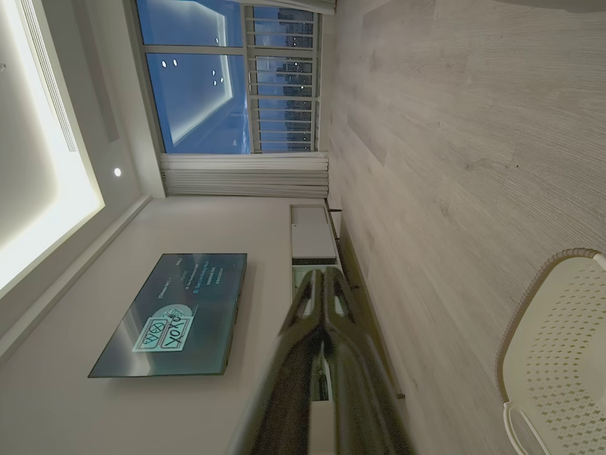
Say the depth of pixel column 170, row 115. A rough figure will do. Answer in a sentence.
The distance between the lens and pixel column 170, row 115 is 421 cm.

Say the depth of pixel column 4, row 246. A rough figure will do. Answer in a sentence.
The distance between the lens and pixel column 4, row 246 is 257 cm.

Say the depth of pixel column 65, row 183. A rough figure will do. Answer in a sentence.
The distance between the lens and pixel column 65, row 183 is 323 cm.

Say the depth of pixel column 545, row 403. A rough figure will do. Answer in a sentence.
The distance between the lens and pixel column 545, row 403 is 47 cm.

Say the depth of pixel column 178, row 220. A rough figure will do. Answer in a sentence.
The distance between the lens and pixel column 178, row 220 is 367 cm.

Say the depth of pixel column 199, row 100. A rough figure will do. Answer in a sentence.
The distance between the lens and pixel column 199, row 100 is 413 cm.

